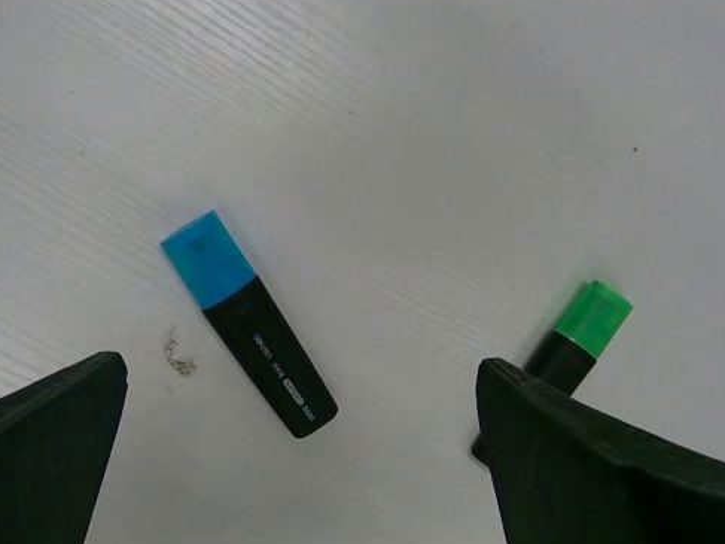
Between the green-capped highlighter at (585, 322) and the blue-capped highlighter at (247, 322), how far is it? Estimated: 6.3in.
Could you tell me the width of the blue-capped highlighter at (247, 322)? About 1.0in.
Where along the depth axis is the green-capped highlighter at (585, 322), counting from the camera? Somewhere near 10.9in.
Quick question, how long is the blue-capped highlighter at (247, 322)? 4.1in.
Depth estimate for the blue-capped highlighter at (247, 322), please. Roughly 9.4in.
